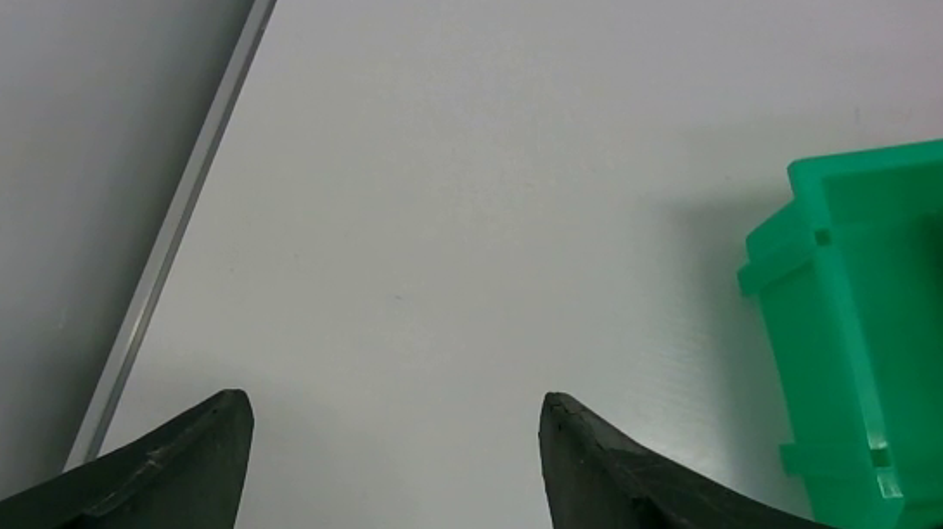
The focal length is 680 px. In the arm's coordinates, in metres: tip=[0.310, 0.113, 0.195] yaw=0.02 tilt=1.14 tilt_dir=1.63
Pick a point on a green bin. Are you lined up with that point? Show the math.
Green bin: pixel (872, 434)
Where the gripper would land if it went straight down: (437, 460)
Offset right in the picture ≈ 0.167 m
Offset up in the picture ≈ 0.004 m
Picture right, in the arm's axes = (cos(yaw), sin(yaw)) = (cos(0.02), sin(0.02)) = (1.000, 0.020)
Picture up, in the arm's axes = (-sin(yaw), cos(yaw)) = (-0.020, 1.000)
Move = offset right × picture right + offset up × picture up = 0.167 × (1.000, 0.020) + 0.004 × (-0.020, 1.000) = (0.167, 0.007) m
New position = tip + move = (0.310, 0.113) + (0.167, 0.007) = (0.477, 0.120) m
Distance to move = √(0.167² + 0.007²) = 0.167 m
Lined up (within 0.02 m)? 0.167 ≥ 0.02, so no
